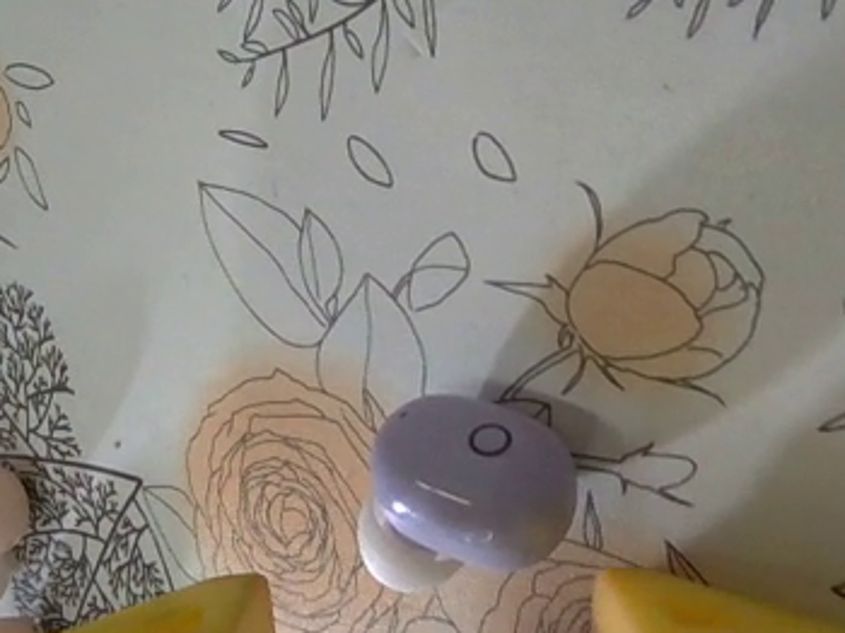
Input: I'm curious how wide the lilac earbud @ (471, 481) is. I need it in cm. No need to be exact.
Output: roughly 2 cm
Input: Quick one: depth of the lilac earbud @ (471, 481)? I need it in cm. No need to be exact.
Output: roughly 9 cm
